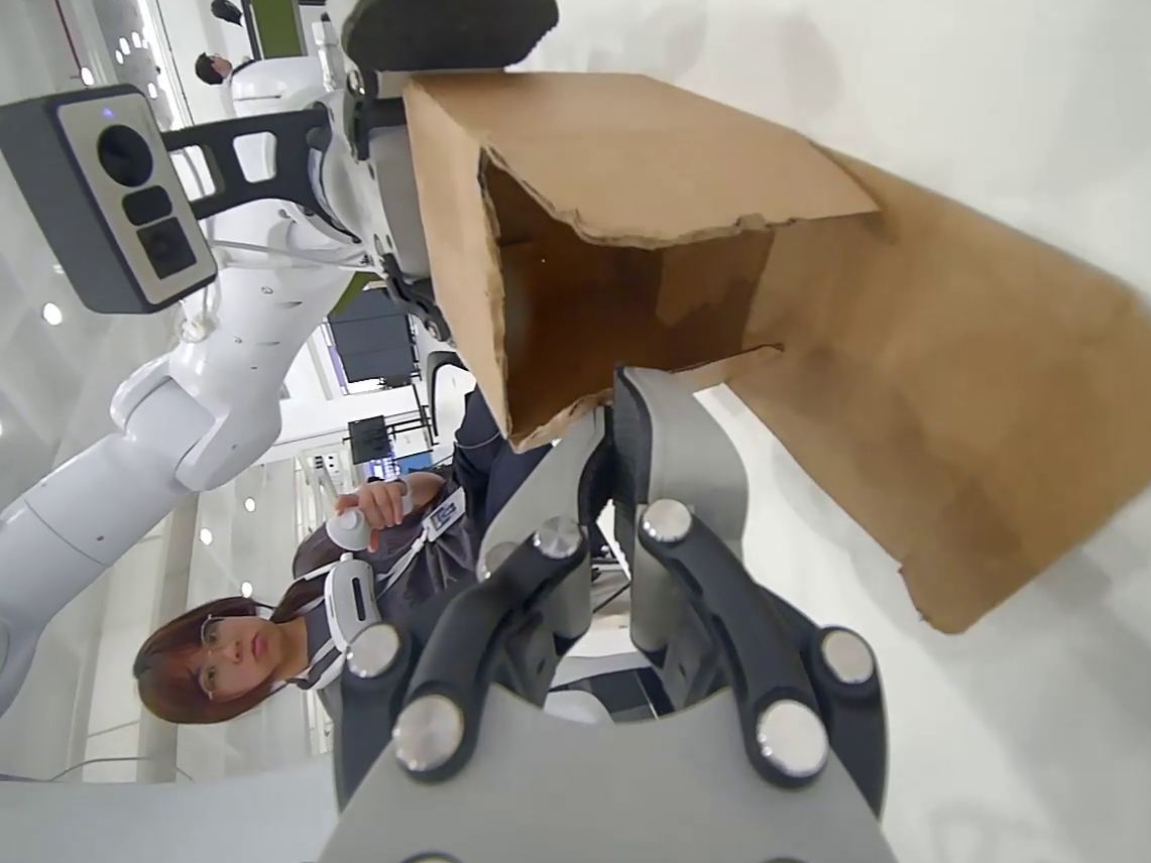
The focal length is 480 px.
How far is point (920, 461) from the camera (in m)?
0.106
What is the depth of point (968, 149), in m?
0.082
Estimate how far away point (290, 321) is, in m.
0.329
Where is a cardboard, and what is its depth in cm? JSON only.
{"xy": [970, 387], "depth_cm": 9.2}
